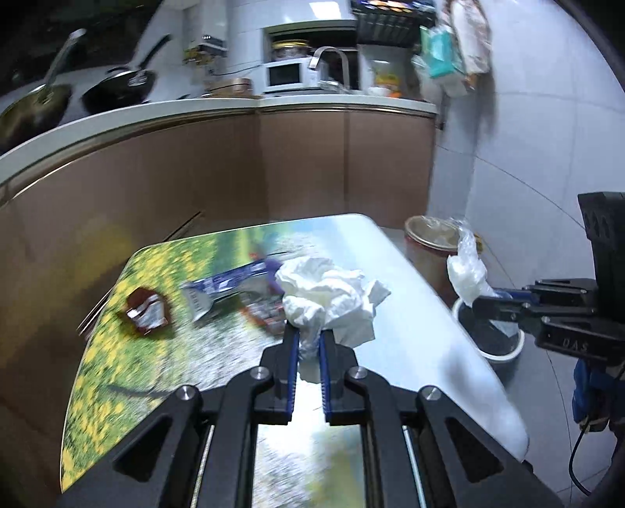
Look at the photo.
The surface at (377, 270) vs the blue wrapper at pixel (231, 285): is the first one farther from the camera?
yes
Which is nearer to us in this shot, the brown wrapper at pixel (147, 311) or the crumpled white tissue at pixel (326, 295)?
crumpled white tissue
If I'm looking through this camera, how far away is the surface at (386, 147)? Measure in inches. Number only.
41.0
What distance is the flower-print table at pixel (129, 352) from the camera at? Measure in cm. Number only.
25.9
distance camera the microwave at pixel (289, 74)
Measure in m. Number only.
1.295
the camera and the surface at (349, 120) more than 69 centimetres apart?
yes
